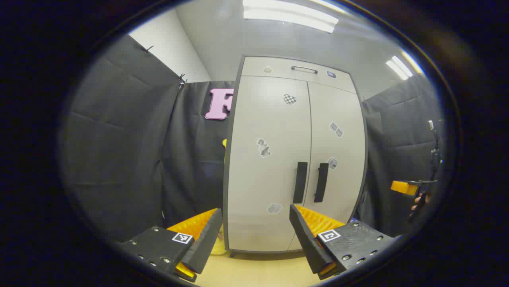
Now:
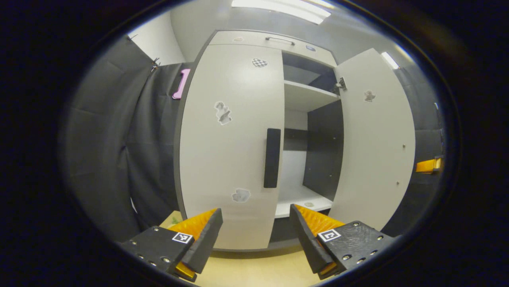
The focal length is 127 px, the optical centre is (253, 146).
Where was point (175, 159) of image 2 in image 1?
[225, 182]
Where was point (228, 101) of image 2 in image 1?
[267, 138]
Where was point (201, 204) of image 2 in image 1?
[242, 216]
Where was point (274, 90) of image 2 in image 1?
[304, 128]
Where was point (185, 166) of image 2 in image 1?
[233, 187]
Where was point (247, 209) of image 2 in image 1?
[278, 219]
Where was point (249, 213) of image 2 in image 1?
[279, 222]
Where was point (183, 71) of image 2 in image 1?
[212, 90]
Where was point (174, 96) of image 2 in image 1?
[206, 116]
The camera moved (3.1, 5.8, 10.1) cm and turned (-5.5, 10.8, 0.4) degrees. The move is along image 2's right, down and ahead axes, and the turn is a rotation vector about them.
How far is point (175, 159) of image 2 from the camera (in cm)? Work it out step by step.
Same point in image 1: (225, 182)
Lens distortion: too large to triangulate
Depth by eye ≈ 26.7 cm
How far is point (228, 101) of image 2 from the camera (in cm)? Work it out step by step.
Same point in image 1: (267, 138)
Lens distortion: too large to triangulate
Depth by eye ≈ 28.6 cm
